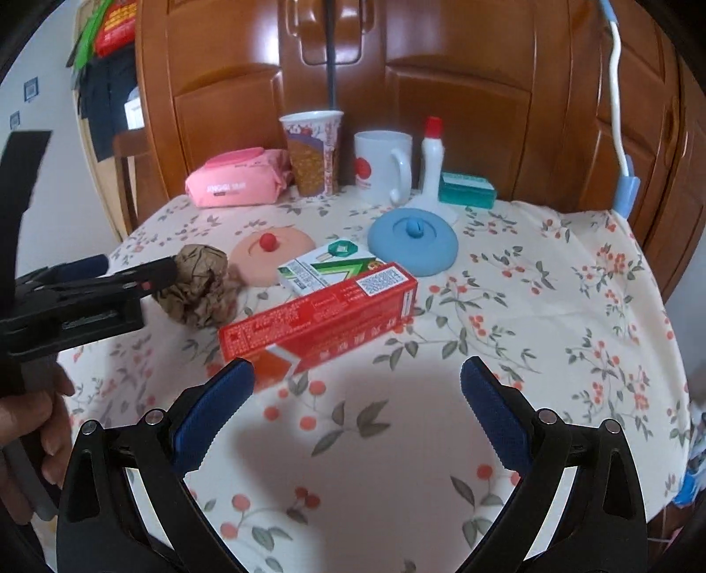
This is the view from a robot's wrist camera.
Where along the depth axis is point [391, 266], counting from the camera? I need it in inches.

~7.9 in

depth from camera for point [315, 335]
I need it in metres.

~0.165 m

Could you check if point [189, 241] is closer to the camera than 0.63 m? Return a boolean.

true

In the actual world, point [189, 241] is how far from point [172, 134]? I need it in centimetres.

~28.0 cm

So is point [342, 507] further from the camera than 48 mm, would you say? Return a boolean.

true

